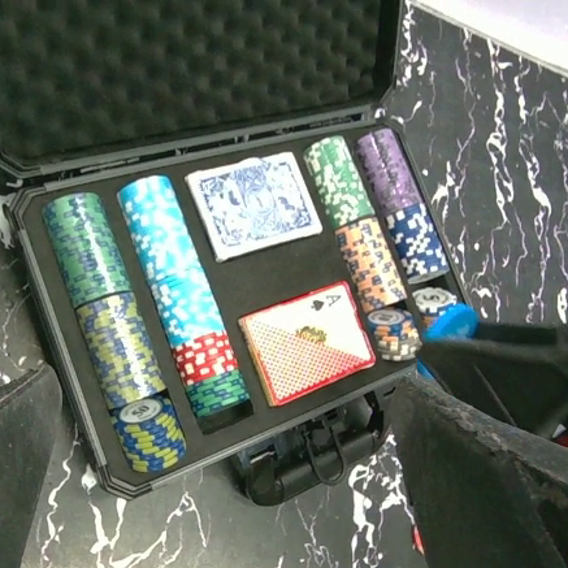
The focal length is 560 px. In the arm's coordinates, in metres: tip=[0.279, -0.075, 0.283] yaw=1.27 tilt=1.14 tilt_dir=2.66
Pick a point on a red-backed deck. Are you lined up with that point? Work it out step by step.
Red-backed deck: pixel (309, 341)
Going straight down, the gripper lands at: (93, 420)
Error right in the picture ≈ 0.147 m
Error up in the picture ≈ 0.058 m
Picture right, in the arm's axes = (cos(yaw), sin(yaw)) = (cos(1.27), sin(1.27)) = (0.296, 0.955)
Picture up, in the arm's axes = (-sin(yaw), cos(yaw)) = (-0.955, 0.296)
Move = error right · picture right + error up · picture up = 0.147 · (0.296, 0.955) + 0.058 · (-0.955, 0.296) = (-0.012, 0.158) m
New position = tip + move = (0.279, -0.075) + (-0.012, 0.158) = (0.267, 0.083) m
Distance to move = √((-0.012)² + 0.158²) = 0.158 m
Lined up (within 0.02 m)? 0.158 ≥ 0.02, so no
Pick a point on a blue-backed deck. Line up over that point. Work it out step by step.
Blue-backed deck: pixel (255, 207)
Going straight down, the gripper lands at: (93, 420)
Error right in the picture ≈ 0.104 m
Error up in the picture ≈ 0.153 m
Picture right, in the arm's axes = (cos(yaw), sin(yaw)) = (cos(1.27), sin(1.27)) = (0.296, 0.955)
Picture up, in the arm's axes = (-sin(yaw), cos(yaw)) = (-0.955, 0.296)
Move = error right · picture right + error up · picture up = 0.104 · (0.296, 0.955) + 0.153 · (-0.955, 0.296) = (-0.115, 0.145) m
New position = tip + move = (0.279, -0.075) + (-0.115, 0.145) = (0.164, 0.070) m
Distance to move = √((-0.115)² + 0.145²) = 0.185 m
Lined up before the move (within 0.02 m)? 0.185 ≥ 0.02, so no
